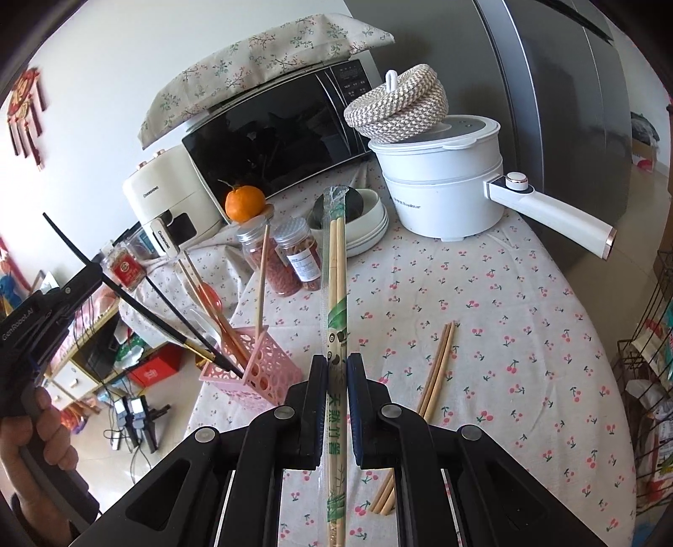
Input: Let me know the depth of the bowl at pixel (x=370, y=223). If something is missing from the image, reply missing.
Output: Approx. 0.435 metres
Input: Distance of the pink basket at pixel (x=253, y=371) from the lens? If something is missing from the image, reply missing.
Output: Approx. 0.257 metres
Input: Locate the cherry-print tablecloth and estimate the distance from the camera (m). If something is missing from the image, reply missing.
Output: (x=505, y=320), 0.274 metres
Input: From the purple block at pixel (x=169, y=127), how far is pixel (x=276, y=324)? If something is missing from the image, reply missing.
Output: missing
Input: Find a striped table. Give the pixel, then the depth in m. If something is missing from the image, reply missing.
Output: missing
